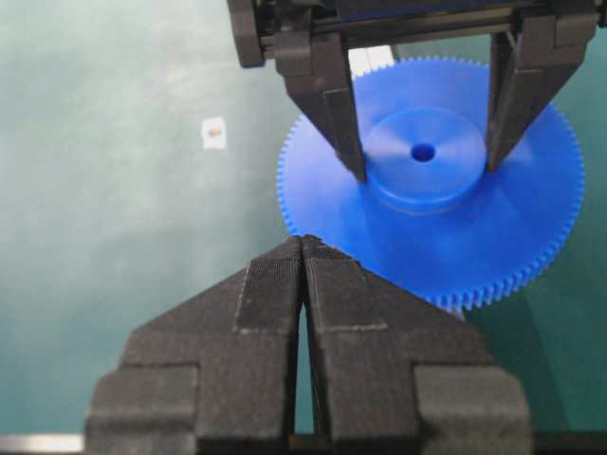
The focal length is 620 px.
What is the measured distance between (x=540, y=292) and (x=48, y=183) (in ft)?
1.08

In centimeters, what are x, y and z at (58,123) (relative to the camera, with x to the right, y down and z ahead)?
(-18.2, -8.4, 46.0)

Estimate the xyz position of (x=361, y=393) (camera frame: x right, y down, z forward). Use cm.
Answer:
(0.8, 2.1, 8.0)

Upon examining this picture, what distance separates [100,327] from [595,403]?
0.28m

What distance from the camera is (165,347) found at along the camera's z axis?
0.09m

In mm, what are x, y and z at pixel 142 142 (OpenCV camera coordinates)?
(-113, -67, 439)

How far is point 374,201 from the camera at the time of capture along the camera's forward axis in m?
0.26

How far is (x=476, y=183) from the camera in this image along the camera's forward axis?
9.57 inches

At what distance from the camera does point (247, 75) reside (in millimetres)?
460

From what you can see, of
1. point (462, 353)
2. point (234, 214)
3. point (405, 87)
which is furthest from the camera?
point (234, 214)

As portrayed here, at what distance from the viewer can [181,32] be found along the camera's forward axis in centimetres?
49.5

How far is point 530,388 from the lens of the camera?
0.32 meters

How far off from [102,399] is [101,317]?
31.0 centimetres

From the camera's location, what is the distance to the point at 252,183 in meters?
0.41

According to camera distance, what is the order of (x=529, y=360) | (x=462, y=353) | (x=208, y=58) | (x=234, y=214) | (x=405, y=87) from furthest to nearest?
(x=208, y=58)
(x=234, y=214)
(x=529, y=360)
(x=405, y=87)
(x=462, y=353)

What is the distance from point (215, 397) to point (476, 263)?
0.18 metres

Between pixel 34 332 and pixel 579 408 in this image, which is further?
pixel 34 332

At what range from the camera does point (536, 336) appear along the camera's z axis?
0.33 meters

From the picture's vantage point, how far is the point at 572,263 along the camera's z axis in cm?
35.2

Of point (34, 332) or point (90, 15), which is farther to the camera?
point (90, 15)

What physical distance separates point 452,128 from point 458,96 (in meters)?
0.02

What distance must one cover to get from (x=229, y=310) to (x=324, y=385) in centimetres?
2.5

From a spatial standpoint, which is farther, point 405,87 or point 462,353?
point 405,87
